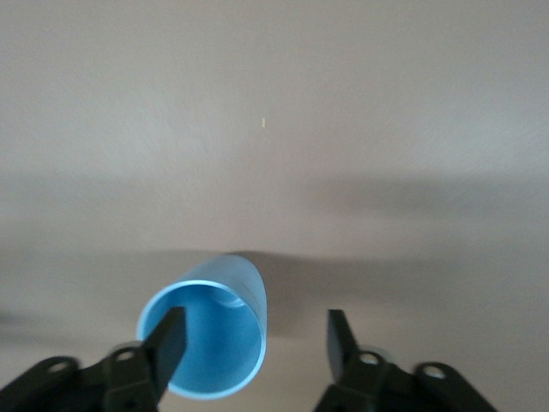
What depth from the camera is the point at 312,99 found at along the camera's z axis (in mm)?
272

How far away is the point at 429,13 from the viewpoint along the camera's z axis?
0.26m

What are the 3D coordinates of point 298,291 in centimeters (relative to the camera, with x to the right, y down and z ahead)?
(1.9, 7.2, 29.5)

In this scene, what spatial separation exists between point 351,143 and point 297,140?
1.76 inches

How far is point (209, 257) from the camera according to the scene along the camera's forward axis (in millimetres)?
294

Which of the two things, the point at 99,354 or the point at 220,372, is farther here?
the point at 99,354

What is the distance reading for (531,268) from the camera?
28.3 centimetres

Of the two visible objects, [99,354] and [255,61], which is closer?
[255,61]

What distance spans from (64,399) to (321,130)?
0.775 ft

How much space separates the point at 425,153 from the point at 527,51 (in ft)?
0.35

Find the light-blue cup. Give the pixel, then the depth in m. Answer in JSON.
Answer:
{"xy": [209, 339], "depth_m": 0.252}

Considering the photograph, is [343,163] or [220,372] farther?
[343,163]

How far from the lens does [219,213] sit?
0.29 meters

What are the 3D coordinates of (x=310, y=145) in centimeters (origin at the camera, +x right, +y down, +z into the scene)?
(2.7, -5.3, 27.7)

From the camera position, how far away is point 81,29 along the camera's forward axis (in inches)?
10.69

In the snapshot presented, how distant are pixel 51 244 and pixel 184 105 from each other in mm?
175

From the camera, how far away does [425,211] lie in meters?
0.28

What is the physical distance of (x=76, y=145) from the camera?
28.5 centimetres
